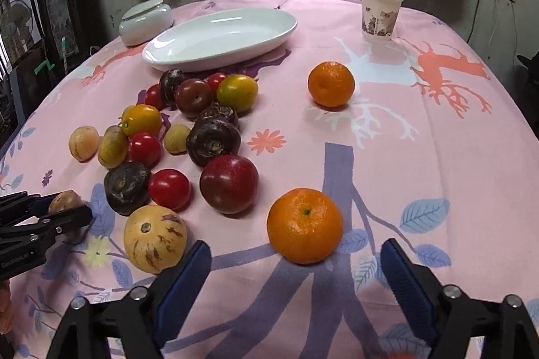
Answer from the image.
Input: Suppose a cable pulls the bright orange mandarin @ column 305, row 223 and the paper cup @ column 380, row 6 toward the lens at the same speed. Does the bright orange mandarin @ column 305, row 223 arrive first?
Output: yes
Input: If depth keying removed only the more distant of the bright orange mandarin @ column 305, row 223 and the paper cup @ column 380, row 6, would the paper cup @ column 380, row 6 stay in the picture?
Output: no
